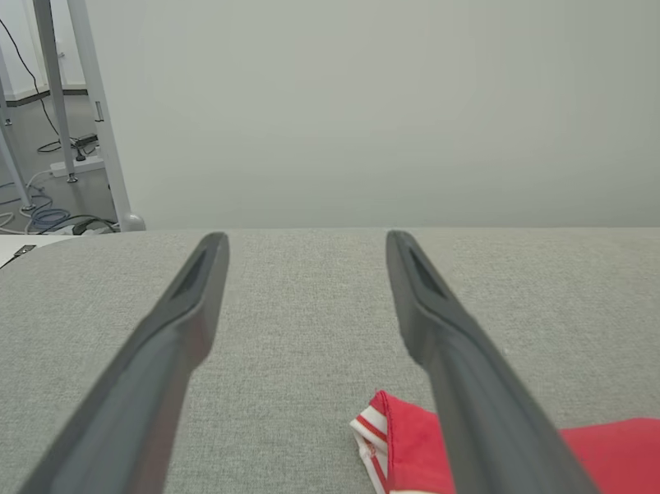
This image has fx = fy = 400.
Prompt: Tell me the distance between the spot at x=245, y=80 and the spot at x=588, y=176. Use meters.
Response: Roughly 0.577m in a straight line.

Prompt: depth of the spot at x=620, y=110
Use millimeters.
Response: Roughly 624mm from the viewpoint.

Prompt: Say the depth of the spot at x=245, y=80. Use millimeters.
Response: That's 596mm.

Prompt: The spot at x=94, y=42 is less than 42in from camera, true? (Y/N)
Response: Y

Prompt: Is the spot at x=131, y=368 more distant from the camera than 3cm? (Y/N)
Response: Y

